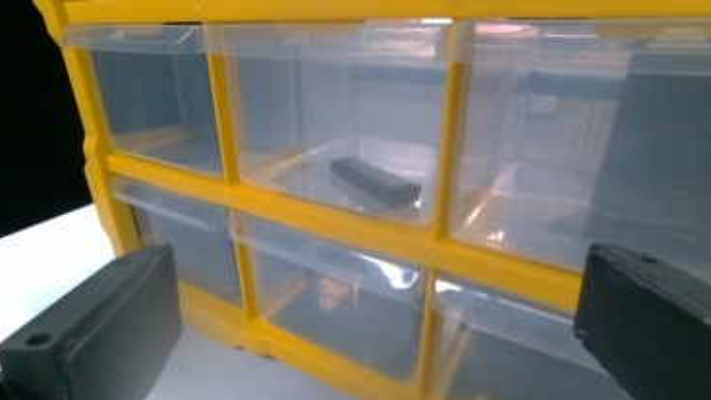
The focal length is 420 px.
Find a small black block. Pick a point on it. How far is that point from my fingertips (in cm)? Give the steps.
Where the fingertips would meet: pixel (372, 255), depth ≈ 11.2 cm
Small black block: pixel (375, 180), depth ≈ 18.5 cm
Ahead = object depth - fingertip depth = 18.5 - 11.2 = 7.3 cm
Right of the fingertips ≈ 0.7 cm
Down from the fingertips ≈ -2.9 cm
Total distance = √(ahead² + right² + down²) = √(7.3² + 0.7² + (-2.9)²) = 7.9 cm
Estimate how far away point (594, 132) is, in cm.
13.1
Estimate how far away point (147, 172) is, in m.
0.272
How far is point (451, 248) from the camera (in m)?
0.170
